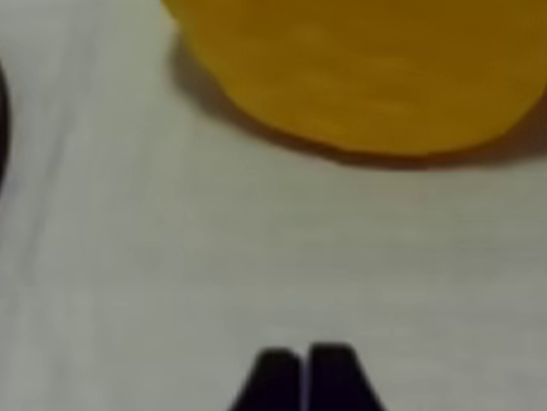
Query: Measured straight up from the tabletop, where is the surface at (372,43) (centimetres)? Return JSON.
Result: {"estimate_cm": 6.4}
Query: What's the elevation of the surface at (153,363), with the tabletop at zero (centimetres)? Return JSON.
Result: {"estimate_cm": 0.0}
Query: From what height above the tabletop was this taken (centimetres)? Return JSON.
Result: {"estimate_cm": 26.0}
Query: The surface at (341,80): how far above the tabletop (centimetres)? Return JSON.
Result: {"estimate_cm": 4.4}
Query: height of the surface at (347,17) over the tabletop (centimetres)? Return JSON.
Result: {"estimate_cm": 7.4}
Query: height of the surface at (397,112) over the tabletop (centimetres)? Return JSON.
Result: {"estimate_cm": 3.0}
